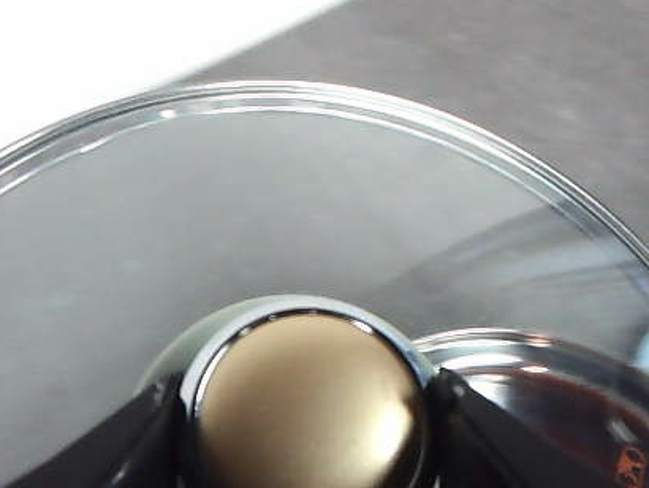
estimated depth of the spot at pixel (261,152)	530 mm.
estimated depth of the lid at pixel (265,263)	548 mm.
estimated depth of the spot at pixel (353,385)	116 mm.
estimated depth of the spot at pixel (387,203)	540 mm.
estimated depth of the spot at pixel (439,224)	519 mm.
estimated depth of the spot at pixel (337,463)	111 mm.
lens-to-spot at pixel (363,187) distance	543 mm.
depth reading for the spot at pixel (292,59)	749 mm.
